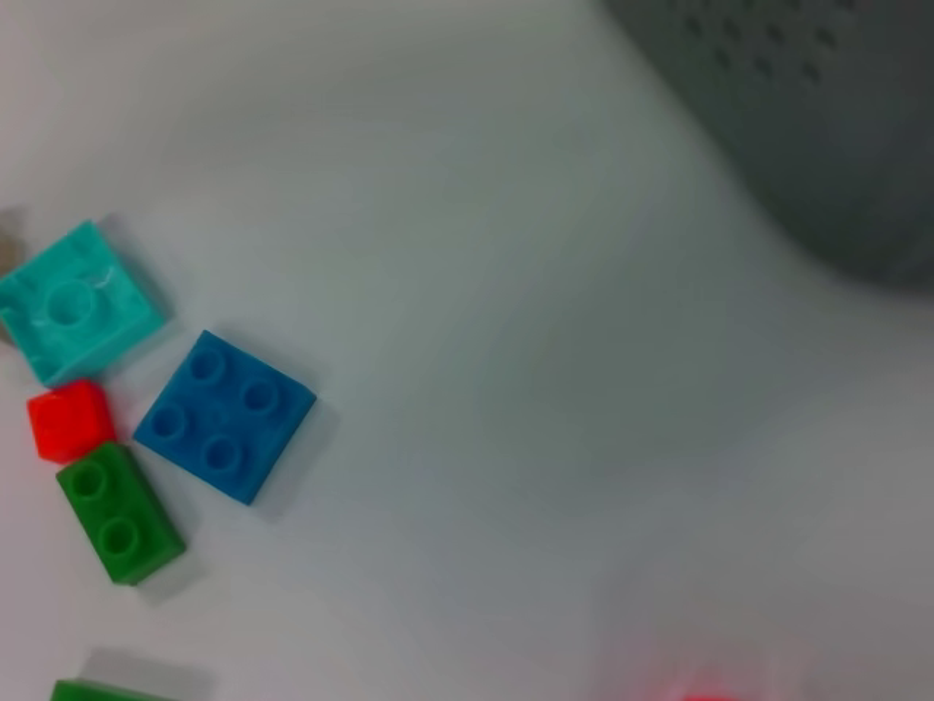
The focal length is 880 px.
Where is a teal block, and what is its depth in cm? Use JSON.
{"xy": [73, 300], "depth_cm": 22.5}
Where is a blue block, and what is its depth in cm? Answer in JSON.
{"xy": [226, 416], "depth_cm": 21.1}
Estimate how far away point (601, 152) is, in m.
0.232
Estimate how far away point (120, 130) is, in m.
0.246
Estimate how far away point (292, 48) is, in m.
0.249
